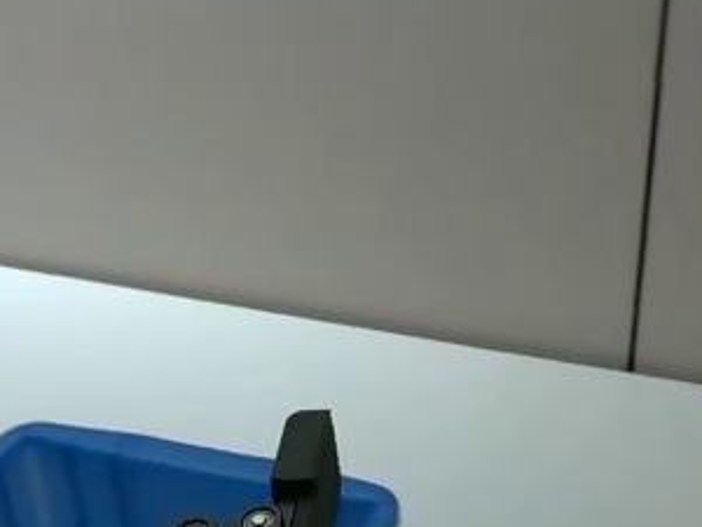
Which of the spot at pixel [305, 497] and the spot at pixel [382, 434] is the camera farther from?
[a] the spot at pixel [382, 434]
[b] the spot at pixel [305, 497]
[a] the spot at pixel [382, 434]
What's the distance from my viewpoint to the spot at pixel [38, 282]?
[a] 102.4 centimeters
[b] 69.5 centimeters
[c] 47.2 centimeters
[b] 69.5 centimeters
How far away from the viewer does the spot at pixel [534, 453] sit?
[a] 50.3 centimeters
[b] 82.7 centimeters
[a] 50.3 centimeters
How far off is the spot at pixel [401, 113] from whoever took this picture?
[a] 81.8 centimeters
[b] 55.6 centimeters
[b] 55.6 centimeters
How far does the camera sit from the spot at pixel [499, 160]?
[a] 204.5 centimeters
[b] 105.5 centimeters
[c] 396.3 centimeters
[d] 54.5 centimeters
[d] 54.5 centimeters
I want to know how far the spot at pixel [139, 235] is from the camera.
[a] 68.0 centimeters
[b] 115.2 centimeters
[a] 68.0 centimeters
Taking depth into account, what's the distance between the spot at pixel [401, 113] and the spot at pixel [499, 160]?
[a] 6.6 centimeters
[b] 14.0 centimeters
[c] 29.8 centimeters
[a] 6.6 centimeters
